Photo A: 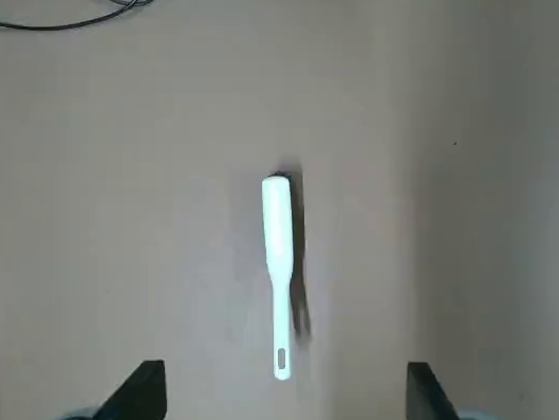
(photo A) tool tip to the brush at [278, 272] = 41.3 centimeters
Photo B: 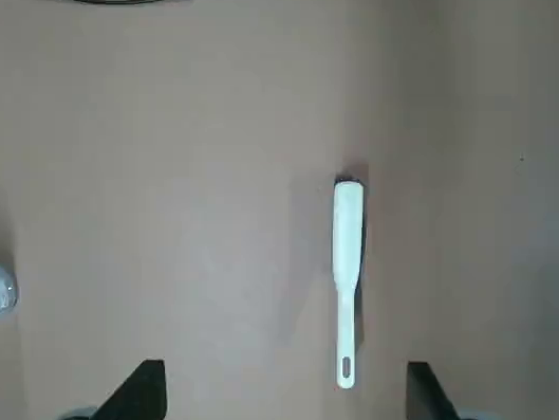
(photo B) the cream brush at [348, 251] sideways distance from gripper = 5.2 centimeters right
